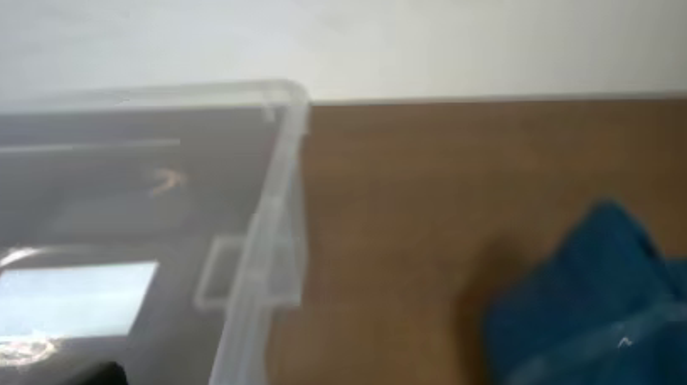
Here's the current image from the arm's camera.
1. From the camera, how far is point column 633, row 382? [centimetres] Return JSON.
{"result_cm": 23.1}
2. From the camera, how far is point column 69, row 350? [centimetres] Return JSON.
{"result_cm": 38.4}
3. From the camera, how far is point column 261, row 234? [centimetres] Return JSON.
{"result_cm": 27.7}
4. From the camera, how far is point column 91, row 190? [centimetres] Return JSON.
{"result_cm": 44.2}
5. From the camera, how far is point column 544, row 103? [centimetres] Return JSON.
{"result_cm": 60.3}
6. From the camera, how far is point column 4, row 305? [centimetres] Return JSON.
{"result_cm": 42.8}
